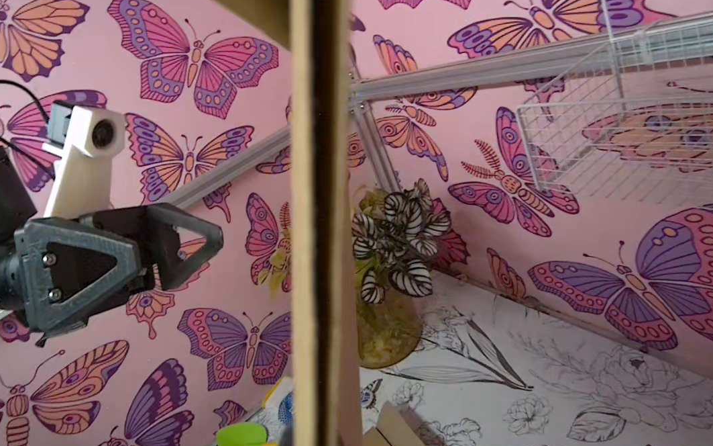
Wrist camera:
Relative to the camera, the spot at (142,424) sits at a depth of 811 millimetres.
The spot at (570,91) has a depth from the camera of 583 millimetres.
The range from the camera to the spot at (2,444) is 694 millimetres.
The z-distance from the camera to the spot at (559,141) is 634 millimetres.
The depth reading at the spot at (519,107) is 649 millimetres.
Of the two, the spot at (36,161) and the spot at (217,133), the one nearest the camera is the spot at (36,161).
